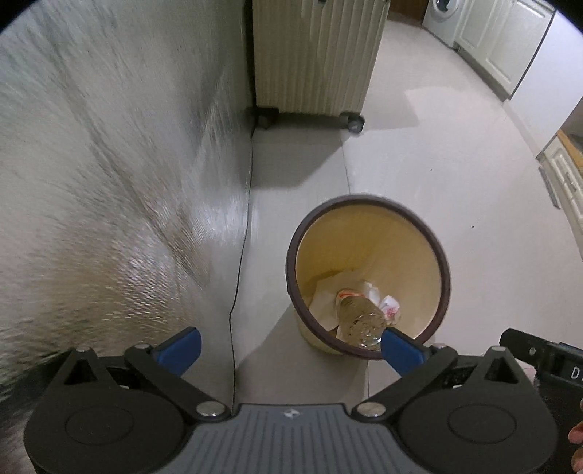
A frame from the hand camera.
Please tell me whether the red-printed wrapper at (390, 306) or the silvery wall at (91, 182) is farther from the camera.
It's the red-printed wrapper.

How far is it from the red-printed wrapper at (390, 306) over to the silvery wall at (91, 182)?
About 48.4 centimetres.

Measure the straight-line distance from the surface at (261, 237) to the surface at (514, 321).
78.8 centimetres or so.

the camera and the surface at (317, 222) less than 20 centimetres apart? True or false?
False

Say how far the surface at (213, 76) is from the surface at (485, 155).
Approximately 111.6 centimetres.

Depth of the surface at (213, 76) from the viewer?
I'd say 29.2 centimetres.

